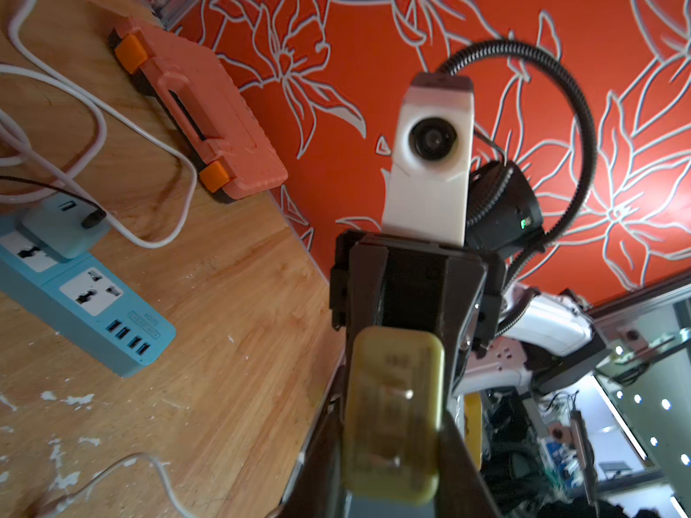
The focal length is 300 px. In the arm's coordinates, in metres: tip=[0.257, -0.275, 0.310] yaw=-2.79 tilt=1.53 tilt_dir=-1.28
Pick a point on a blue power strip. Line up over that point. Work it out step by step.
Blue power strip: at (74, 294)
Spot straight below the gripper: (387, 425)
Offset right in the image ≈ -0.090 m
Offset up in the image ≈ 0.149 m
Image right, in the arm's axes = (cos(yaw), sin(yaw)) = (cos(-2.79), sin(-2.79)) = (-0.939, -0.344)
Image up, in the arm's axes = (-sin(yaw), cos(yaw)) = (0.344, -0.939)
Move = offset right × image right + offset up × image up = -0.090 × (-0.939, -0.344) + 0.149 × (0.344, -0.939) = (0.136, -0.109) m
Target = tip + move = (0.257, -0.275) + (0.136, -0.109) = (0.393, -0.384) m
Length of the move = √(0.136² + (-0.109)²) = 0.174 m
Lined up already (within 0.02 m)? 0.174 ≥ 0.02, so no
